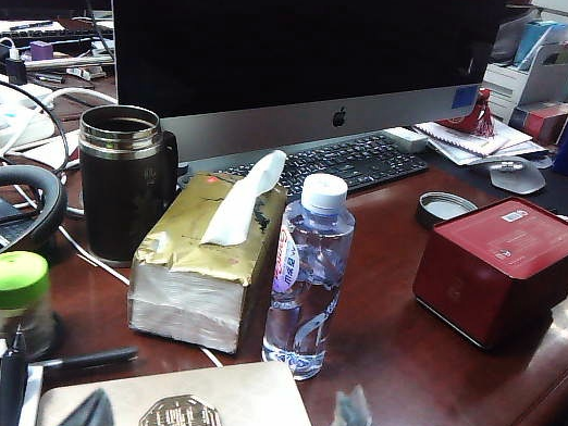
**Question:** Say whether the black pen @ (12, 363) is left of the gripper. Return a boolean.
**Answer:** true

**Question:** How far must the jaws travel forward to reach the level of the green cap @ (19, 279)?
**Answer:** approximately 23.6 centimeters

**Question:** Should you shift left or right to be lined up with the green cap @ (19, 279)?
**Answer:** left

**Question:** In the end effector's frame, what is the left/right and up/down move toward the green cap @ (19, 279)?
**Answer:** left 18.8 centimeters, down 16.5 centimeters

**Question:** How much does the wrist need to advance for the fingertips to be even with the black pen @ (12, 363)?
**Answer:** approximately 12.3 centimeters

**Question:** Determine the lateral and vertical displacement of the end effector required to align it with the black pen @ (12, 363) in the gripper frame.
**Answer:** left 13.2 centimeters, down 13.0 centimeters

